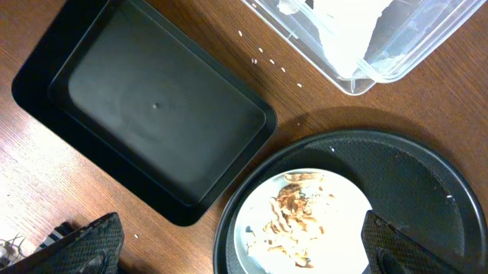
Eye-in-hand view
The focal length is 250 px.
Turning the picture 90 degrees clockwise into portrait, which half would hold the plate at x=341, y=247, the bottom or top?
=> Bottom
The plate at x=341, y=247 would linger in the frame longest under a pan in which direction, right or left?
=> Right
